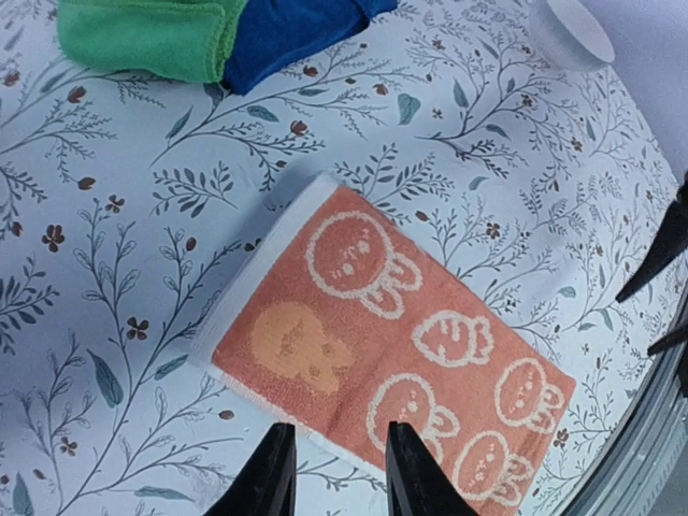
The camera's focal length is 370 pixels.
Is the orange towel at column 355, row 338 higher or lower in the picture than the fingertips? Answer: higher
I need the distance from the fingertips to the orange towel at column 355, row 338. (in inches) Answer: 4.2
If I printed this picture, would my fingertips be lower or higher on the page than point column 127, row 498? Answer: higher
